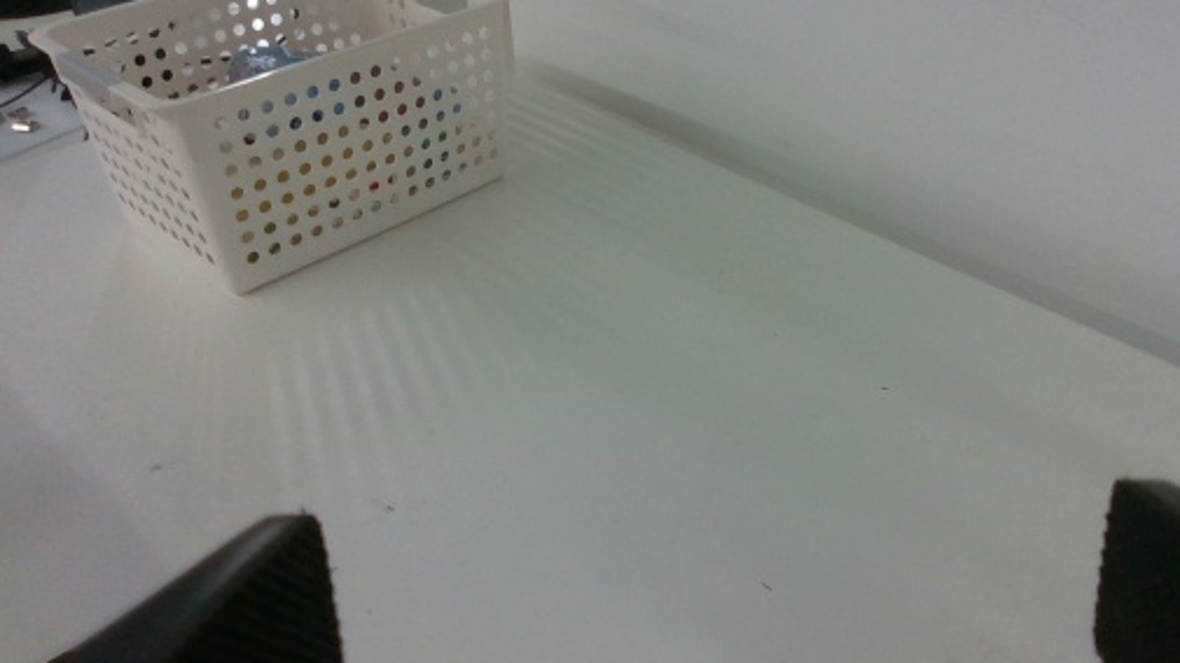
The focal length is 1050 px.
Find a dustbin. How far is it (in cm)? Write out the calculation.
Location: (332, 155)
Opposite edges: (104, 170), (513, 61)
Apparent span = √((513 − 104)² + (170 − 61)²) = 423 px
True span ≈ 29.4 cm
Distance = focal length × true span ÷ apparent span = 1050 × 29.4 ÷ 423 = 73.0 cm
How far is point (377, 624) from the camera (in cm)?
48.5
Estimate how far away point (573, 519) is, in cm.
53.3
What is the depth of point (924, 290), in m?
0.689
